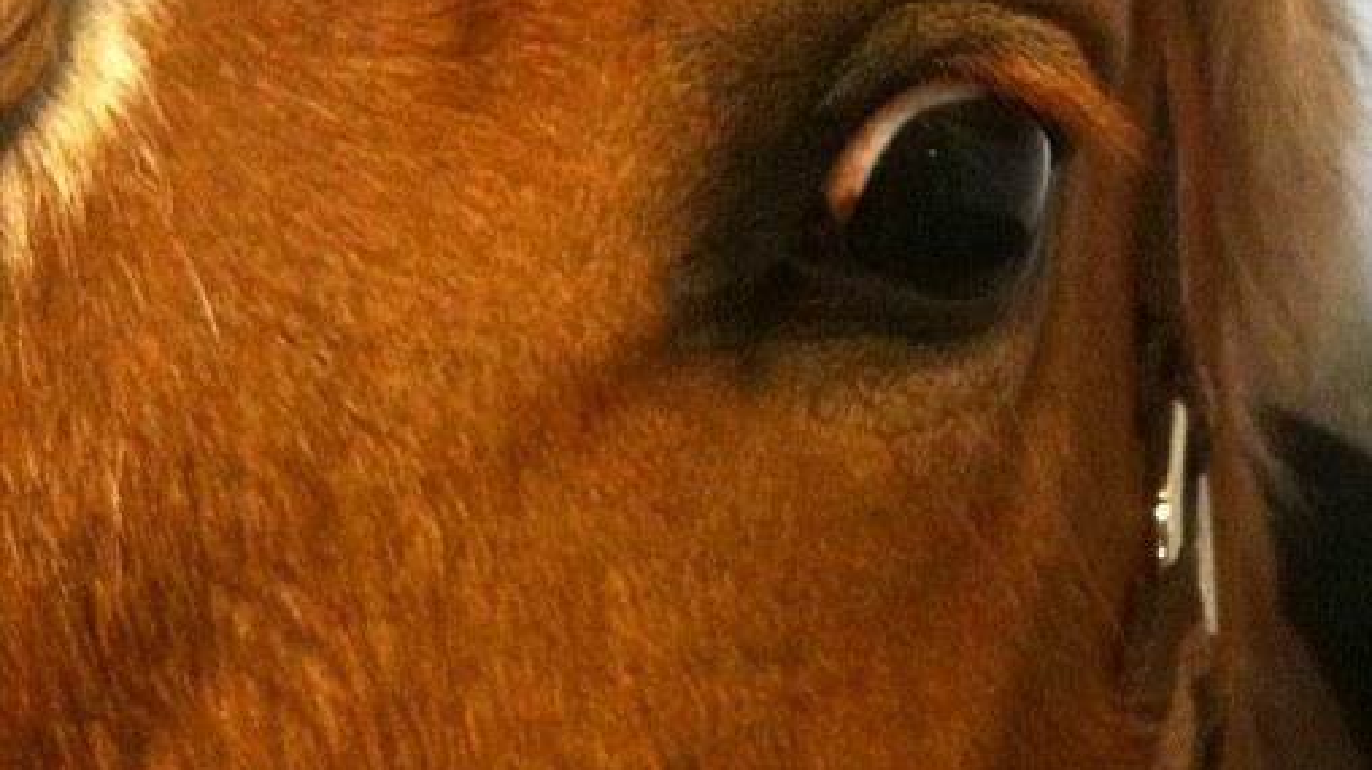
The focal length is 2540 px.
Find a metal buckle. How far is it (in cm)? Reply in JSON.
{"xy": [1186, 509], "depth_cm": 52.8}
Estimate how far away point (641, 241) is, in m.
0.380
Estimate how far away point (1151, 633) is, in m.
0.500
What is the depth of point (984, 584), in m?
0.445
